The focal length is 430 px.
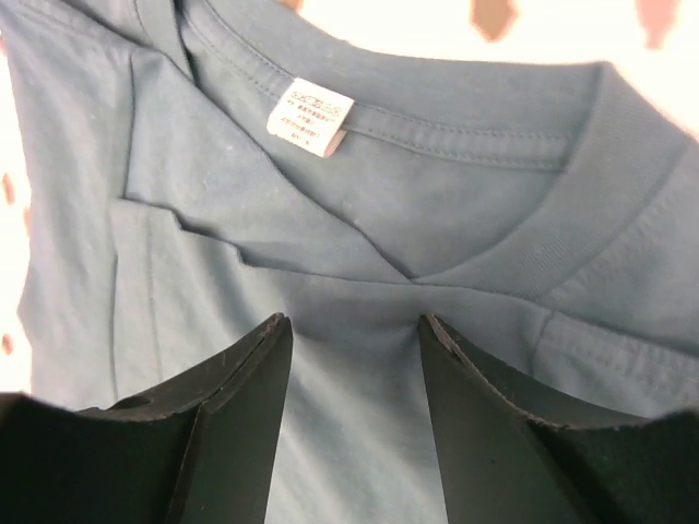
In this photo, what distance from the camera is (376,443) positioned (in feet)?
0.528

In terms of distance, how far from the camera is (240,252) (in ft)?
0.578

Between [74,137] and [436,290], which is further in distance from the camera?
[74,137]

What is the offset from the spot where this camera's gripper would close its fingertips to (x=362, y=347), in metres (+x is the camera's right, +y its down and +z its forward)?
(0.003, 0.011, 0.007)

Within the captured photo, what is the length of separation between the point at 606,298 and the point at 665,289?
1.5 centimetres

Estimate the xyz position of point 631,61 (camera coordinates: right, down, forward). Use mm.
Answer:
(72, -54, 111)

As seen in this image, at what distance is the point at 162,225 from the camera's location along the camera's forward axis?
0.620ft

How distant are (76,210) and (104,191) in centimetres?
2.5

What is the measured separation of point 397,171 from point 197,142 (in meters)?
0.087

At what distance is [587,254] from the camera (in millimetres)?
127

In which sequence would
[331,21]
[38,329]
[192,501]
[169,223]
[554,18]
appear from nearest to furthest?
1. [192,501]
2. [554,18]
3. [331,21]
4. [169,223]
5. [38,329]

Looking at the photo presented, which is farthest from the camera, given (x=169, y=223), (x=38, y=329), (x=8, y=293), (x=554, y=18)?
(x=8, y=293)

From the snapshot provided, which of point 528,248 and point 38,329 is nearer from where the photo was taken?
point 528,248

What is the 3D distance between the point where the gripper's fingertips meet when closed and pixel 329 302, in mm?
13

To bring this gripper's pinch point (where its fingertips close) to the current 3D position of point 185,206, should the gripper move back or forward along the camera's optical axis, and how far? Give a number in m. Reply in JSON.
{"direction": "forward", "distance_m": 0.034}

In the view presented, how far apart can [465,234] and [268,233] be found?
2.99 inches

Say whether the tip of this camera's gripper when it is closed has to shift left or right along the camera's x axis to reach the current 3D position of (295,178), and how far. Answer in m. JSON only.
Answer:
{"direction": "left", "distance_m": 0.022}

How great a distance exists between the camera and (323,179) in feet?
0.516

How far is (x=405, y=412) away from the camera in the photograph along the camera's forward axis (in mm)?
155

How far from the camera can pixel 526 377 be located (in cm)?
8.8

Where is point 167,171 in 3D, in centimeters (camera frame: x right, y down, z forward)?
(-8.3, -4.2, 18.6)

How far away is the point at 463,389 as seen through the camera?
0.089 m

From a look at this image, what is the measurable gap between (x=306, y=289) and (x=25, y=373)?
0.812 feet

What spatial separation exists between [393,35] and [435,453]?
0.467 feet

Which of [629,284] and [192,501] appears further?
[629,284]

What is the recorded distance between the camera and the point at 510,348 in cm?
13.7

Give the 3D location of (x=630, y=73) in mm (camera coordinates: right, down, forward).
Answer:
(72, -52, 112)
